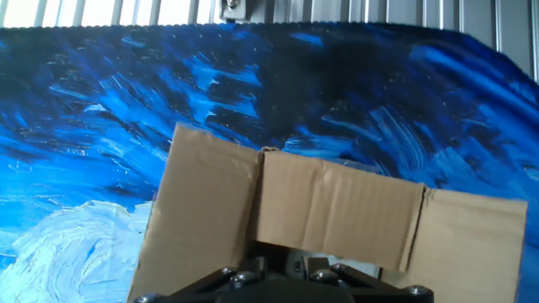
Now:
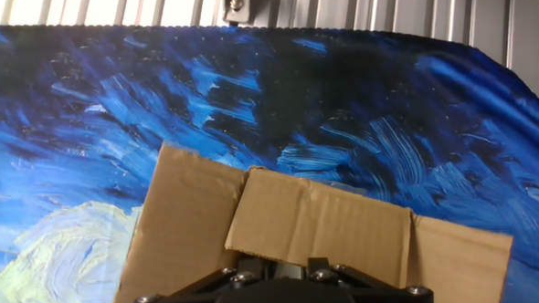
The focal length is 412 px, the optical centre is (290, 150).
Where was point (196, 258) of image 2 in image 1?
[214, 237]
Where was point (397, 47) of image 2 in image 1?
[392, 37]
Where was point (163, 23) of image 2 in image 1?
[160, 22]
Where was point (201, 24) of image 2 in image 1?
[198, 22]
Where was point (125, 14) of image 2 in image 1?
[122, 14]
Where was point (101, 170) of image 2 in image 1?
[103, 168]
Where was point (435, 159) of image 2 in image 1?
[435, 144]
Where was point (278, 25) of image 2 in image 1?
[274, 20]
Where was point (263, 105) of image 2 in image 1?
[264, 98]
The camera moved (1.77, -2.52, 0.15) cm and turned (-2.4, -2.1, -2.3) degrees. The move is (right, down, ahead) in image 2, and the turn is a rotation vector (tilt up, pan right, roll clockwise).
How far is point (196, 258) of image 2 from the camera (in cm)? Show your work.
Same point in image 1: (214, 237)
Lens distortion: small
Corrected for the turn = (214, 237) rotated by (2.4, 2.1, 2.3) degrees = (227, 216)
Parallax in y = 216 - 258 = -42 px
Pixels from centre = 216 - 150 = 66 px
Depth = (focal length * move down - pixels from centre * move ahead) / parallax = (412 * (-2.52) - 66 * 0.15) / (-42) = (-1038.24 - 9.9) / (-42) = -1048.14 / (-42) = 25.0 cm
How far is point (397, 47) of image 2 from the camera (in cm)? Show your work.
Same point in image 1: (392, 37)
Lens distortion: small
Corrected for the turn = (392, 37) rotated by (2.4, 2.1, 2.3) degrees = (414, 22)
Parallax in y = 22 - 47 = -25 px
Pixels from centre = 22 - 150 = -128 px
Depth = (focal length * move down - pixels from centre * move ahead) / parallax = (412 * (-2.52) - (-128) * 0.15) / (-25) = (-1038.24 - (-19.2)) / (-25) = -1019.04 / (-25) = 40.8 cm
